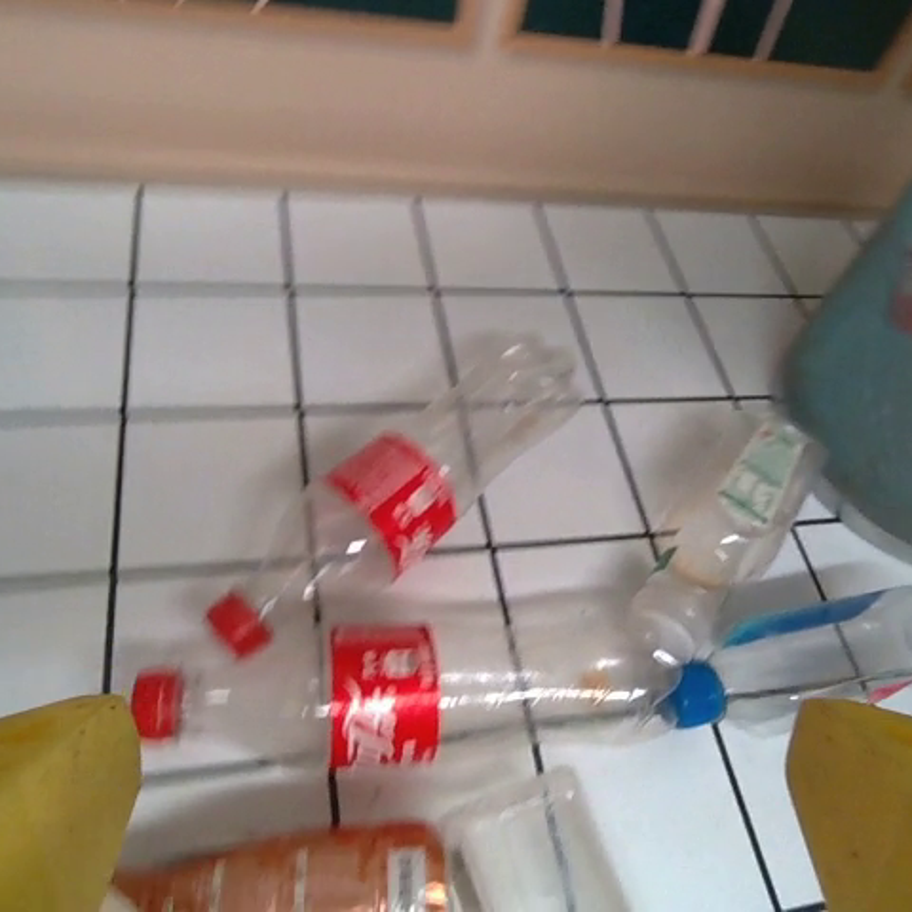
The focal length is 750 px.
How should I move — left/right, up/down — so the gripper aims at the brown label @ (348,869)?
A) right 4.0 centimetres, up 18.3 centimetres B) left 4.0 centimetres, down 18.3 centimetres C) right 4.0 centimetres, down 18.3 centimetres D) left 4.0 centimetres, up 18.3 centimetres

B)

What is the distance between the camera and the brown label @ (348,869)?
A) 27.3 centimetres B) 58.1 centimetres C) 12.8 centimetres

A)

